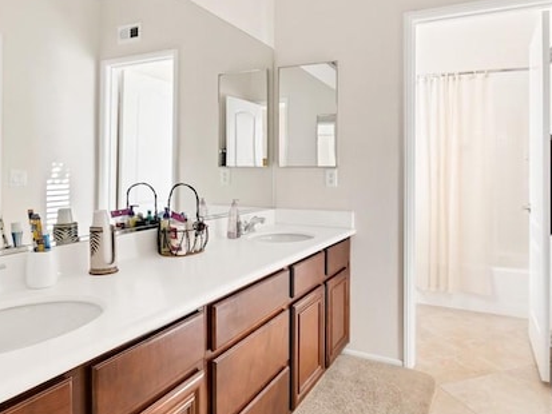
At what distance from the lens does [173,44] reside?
190 cm

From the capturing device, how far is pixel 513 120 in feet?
11.5

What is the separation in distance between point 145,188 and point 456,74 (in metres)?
3.07

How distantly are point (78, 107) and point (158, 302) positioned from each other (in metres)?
0.81

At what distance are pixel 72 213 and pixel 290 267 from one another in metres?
0.86

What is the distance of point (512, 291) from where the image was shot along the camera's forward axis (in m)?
3.42

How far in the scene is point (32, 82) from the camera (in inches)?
52.0

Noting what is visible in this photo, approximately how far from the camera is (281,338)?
1713 mm

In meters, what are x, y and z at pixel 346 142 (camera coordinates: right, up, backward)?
(0.44, 0.40, -2.53)

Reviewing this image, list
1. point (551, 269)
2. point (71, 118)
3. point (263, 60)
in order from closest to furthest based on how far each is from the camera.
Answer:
1. point (71, 118)
2. point (551, 269)
3. point (263, 60)

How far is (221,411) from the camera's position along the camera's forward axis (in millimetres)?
1313

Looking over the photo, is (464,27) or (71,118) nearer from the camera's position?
(71,118)

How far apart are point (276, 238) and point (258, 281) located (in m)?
0.93

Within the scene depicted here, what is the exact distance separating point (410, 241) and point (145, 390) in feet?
5.87

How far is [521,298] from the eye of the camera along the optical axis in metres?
3.39

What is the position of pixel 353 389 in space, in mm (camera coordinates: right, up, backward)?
(418, -975, -2194)

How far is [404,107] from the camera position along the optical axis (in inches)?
92.8

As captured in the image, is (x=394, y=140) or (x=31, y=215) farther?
(x=394, y=140)

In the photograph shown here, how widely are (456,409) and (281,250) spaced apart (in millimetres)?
1209

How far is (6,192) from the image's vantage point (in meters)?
1.26

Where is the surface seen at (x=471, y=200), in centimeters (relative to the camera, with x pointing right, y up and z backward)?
(177, 5, -365)

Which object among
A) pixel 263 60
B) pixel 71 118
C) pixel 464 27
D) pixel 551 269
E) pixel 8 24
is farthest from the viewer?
pixel 464 27

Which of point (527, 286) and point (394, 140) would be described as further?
point (527, 286)
